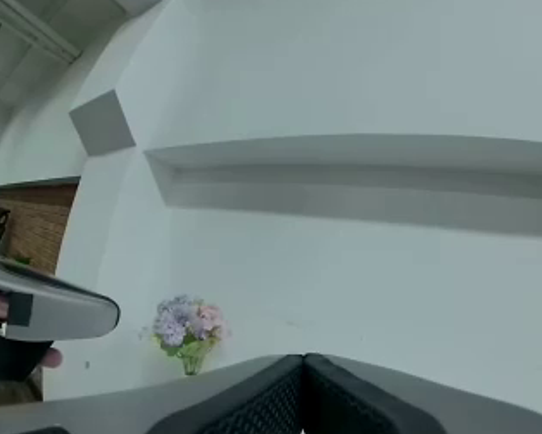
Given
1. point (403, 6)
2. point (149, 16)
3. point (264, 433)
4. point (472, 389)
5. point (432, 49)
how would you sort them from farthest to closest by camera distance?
point (149, 16) > point (403, 6) > point (432, 49) > point (472, 389) > point (264, 433)

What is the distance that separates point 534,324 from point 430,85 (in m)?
0.588

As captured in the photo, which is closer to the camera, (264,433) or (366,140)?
(264,433)

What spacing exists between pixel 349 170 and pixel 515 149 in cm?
40.8

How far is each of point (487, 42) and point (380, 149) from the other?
40.2cm

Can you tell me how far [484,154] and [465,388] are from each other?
52.2 centimetres

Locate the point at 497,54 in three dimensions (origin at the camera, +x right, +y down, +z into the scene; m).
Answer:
(0.522, -0.399, 0.431)

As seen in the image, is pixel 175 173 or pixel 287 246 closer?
pixel 287 246

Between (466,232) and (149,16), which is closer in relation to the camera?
(466,232)

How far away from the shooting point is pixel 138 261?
0.896 meters

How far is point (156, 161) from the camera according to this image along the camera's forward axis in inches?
37.35

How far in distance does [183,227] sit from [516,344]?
3.344 feet

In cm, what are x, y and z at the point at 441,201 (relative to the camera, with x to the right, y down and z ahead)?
(41.3, -4.2, 55.8)

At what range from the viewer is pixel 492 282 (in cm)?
45.2

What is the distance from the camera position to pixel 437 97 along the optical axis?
47.4 cm

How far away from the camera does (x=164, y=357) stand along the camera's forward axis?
80.2cm

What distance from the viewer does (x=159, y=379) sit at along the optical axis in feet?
2.588

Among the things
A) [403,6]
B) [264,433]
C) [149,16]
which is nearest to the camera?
[264,433]

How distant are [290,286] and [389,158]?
0.414 metres

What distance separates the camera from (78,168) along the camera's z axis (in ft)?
4.251

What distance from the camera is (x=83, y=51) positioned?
232.4 centimetres

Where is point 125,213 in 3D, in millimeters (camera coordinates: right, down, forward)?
(-501, -15, 853)

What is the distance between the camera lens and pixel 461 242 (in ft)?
1.675
